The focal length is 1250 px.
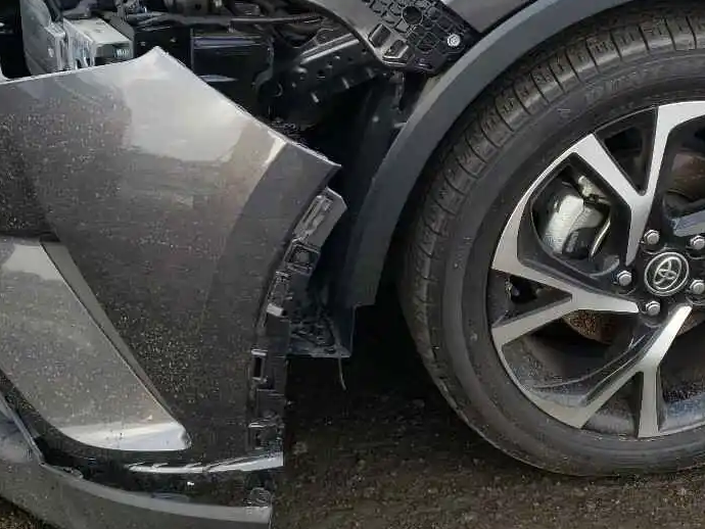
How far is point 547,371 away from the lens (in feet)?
6.94

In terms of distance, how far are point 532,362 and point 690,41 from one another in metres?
0.61

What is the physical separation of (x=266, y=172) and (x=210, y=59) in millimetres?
195

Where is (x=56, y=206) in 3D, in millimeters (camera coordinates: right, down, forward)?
(-400, -81, 1748)

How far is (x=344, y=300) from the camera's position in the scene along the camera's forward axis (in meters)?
1.90

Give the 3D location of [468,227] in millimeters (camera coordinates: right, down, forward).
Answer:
(174, -56, 1865)

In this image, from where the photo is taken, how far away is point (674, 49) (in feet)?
5.97

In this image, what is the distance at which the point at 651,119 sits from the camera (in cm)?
187

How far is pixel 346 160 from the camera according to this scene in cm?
183

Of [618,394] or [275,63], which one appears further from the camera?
[618,394]

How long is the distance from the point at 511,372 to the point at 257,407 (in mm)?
444

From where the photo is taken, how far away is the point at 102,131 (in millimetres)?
1702

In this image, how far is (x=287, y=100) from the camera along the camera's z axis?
1.77 m

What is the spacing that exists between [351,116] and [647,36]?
459mm

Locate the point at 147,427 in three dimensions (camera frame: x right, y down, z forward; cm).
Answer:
(-29, 23, 183)

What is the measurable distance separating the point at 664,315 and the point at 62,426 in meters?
0.94

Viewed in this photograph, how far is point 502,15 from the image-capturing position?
173cm

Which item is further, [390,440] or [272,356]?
[390,440]

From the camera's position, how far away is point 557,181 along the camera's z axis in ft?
6.39

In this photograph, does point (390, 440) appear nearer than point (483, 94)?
No

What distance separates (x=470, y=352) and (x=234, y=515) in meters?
0.43
